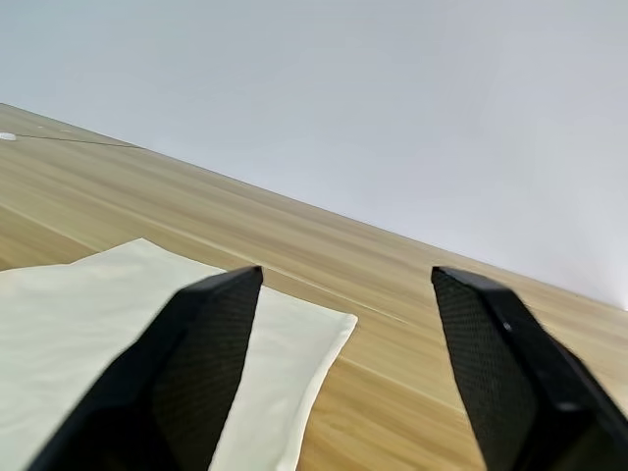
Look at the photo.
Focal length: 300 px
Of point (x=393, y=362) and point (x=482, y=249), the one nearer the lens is point (x=393, y=362).
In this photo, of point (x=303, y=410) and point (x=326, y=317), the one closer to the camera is point (x=303, y=410).
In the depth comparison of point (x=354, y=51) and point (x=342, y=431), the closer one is point (x=342, y=431).
